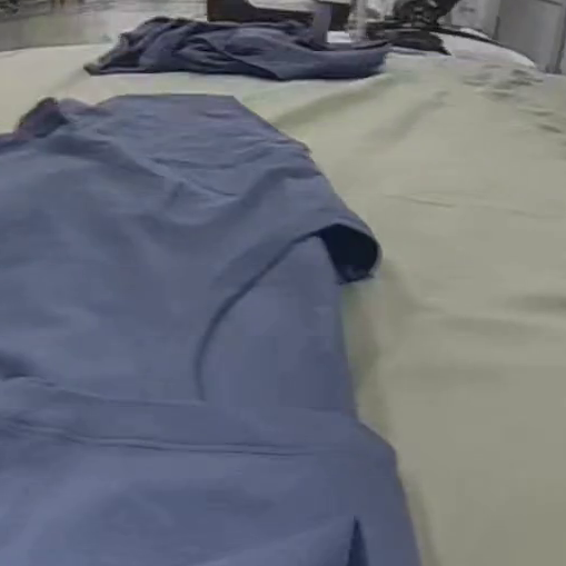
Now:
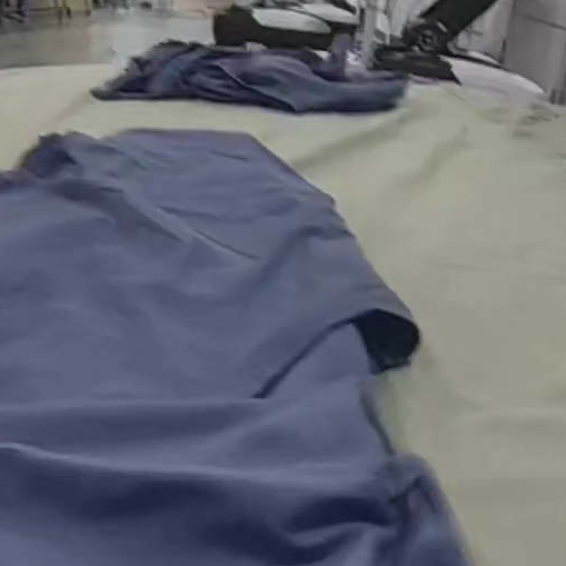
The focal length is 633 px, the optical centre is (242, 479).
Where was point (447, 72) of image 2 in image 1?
[436, 46]
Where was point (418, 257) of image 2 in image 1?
[387, 195]
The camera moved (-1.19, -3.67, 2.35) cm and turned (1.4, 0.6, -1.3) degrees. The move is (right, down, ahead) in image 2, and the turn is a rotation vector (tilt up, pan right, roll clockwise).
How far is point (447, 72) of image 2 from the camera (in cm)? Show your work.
In image 1: (436, 46)
Lens distortion: too large to triangulate
Depth by eye: about 200.9 cm
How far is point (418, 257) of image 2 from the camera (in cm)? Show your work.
In image 1: (387, 195)
Lens distortion: too large to triangulate
Depth by eye: about 34.0 cm
